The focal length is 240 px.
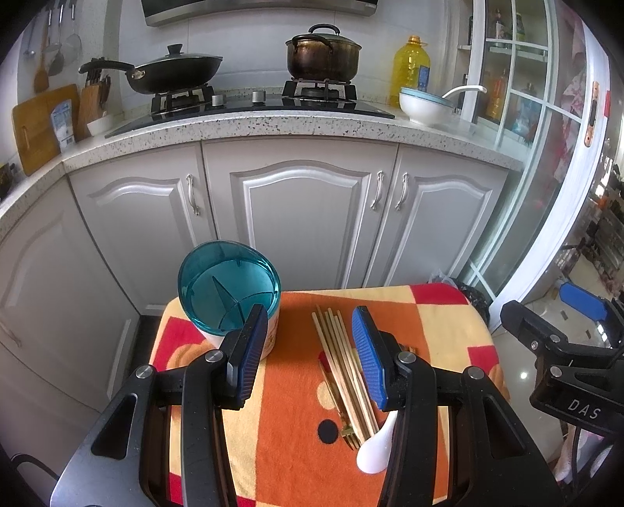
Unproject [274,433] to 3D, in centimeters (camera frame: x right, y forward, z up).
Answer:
(-4.2, 24.0, -22.6)

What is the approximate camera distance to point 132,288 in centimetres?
70.2

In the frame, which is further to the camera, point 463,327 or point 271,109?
point 271,109

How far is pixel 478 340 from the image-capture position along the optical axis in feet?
1.118

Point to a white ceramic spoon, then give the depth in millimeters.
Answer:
[376,449], 212 millimeters

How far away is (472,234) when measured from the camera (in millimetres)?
708

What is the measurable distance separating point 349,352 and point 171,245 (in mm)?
547

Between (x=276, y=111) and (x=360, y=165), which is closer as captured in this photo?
(x=276, y=111)

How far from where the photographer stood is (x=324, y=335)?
35.3cm

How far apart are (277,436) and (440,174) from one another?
660mm

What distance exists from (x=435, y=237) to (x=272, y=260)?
0.513 metres

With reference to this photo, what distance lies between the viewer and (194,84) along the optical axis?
1.703ft

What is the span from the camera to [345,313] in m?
0.389

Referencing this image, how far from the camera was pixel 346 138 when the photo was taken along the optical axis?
466mm

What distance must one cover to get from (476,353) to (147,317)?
1119 mm

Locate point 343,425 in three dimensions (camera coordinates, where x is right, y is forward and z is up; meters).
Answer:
(0.046, 0.252, -0.220)

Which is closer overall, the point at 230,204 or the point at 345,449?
the point at 345,449

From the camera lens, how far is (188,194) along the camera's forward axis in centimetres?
50.5
